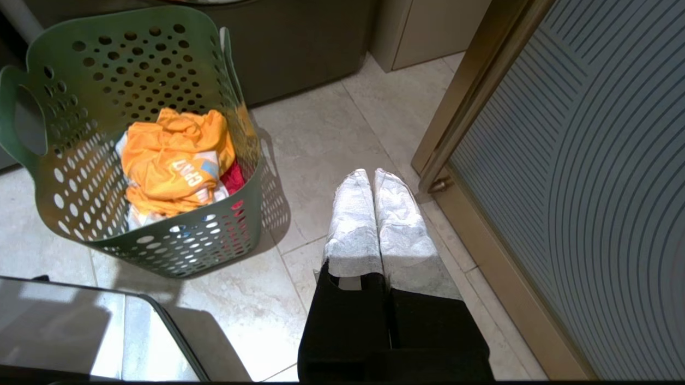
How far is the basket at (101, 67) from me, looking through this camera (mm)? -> 603 millimetres.
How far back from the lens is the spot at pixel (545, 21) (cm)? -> 44.4 centimetres.
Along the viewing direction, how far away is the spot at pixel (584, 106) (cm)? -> 44.0 centimetres.
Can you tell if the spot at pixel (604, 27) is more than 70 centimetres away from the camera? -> No.
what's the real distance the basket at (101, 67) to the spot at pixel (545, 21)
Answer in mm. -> 696 millimetres.
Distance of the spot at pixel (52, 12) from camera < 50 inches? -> Yes.
